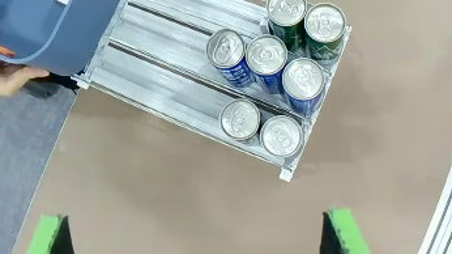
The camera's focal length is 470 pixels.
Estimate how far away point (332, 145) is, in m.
0.67
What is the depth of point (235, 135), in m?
0.58
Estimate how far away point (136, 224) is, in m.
0.71
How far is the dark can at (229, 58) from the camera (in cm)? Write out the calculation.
Physical size ≈ 4.2 cm
Edges: (212, 63), (245, 54)
Size in the image = √((245 - 212)² + (63 - 54)²) = 34 px
Depth = focal length · physical size / size in the image = 470 · 4.2 / 34 = 58.1 cm
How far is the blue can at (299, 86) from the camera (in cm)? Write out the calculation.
Physical size ≈ 4.7 cm
Edges: (284, 86), (323, 86)
Size in the image = 323 - 284 = 39 px
Depth = focal length · physical size / size in the image = 470 · 4.7 / 39 = 56.6 cm
